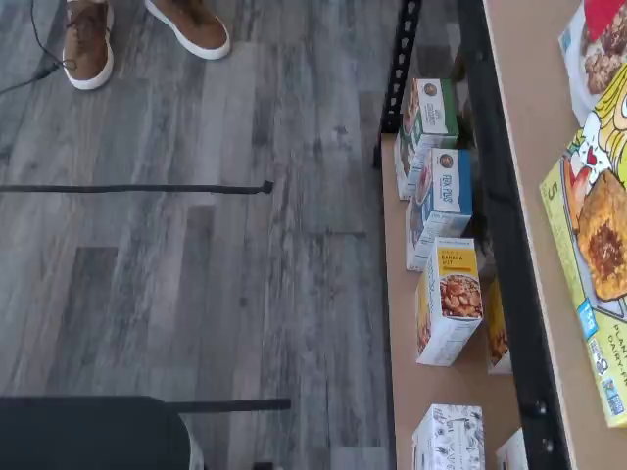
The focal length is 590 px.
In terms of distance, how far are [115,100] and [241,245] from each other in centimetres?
46.0

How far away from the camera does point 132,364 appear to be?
1.030 meters

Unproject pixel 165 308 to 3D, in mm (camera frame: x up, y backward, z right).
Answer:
(-114, -1067, -283)

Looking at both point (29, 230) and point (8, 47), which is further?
point (8, 47)

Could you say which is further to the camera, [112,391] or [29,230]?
[29,230]

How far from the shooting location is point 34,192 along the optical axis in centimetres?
118.2

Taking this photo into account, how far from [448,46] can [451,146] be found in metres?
0.584

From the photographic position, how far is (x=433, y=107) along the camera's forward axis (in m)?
0.949

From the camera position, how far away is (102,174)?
1.206 meters

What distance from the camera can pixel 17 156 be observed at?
123.2cm

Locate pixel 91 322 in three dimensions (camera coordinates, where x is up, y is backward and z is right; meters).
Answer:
(-0.137, -1.063, -0.412)

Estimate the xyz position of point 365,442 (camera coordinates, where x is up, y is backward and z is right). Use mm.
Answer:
(-318, -962, 72)

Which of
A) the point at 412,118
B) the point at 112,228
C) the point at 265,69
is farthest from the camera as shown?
the point at 265,69

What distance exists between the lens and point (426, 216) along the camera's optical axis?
2.948 ft

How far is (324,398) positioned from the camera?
0.994m

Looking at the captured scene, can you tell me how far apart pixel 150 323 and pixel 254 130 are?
1.498 feet

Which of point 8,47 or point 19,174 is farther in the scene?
point 8,47

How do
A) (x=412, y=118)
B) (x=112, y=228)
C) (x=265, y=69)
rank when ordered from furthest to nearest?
(x=265, y=69) → (x=112, y=228) → (x=412, y=118)

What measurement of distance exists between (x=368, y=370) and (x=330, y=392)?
0.075 meters

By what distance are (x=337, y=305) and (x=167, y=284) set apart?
1.036ft

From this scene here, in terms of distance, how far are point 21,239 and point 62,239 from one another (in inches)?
3.12

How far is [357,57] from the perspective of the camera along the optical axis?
4.432 feet

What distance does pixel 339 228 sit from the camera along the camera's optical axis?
44.64 inches
